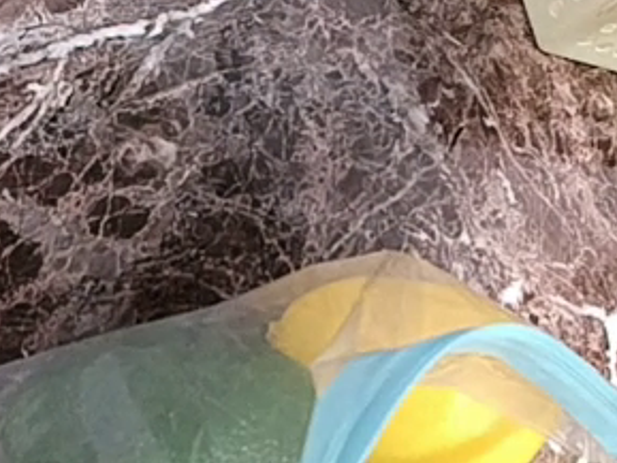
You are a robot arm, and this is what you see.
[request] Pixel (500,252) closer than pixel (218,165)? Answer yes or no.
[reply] No
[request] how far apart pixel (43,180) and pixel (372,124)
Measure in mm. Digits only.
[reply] 127
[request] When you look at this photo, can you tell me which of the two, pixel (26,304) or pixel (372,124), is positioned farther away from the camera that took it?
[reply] pixel (372,124)
